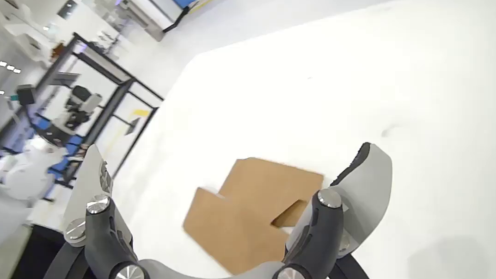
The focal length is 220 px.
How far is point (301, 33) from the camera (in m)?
0.440
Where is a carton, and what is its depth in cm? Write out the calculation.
Pixel: (246, 218)
Endpoints: (217, 262), (273, 162)
Apparent size = sqrt((273 - 217)**2 + (262 - 162)**2) = 115 px
True size ~ 16.2 cm
Distance from the camera = focal length * true size / apparent size = 220 * 16.2 / 115 = 31.0 cm
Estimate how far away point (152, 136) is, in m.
0.737
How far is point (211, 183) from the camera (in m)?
0.407
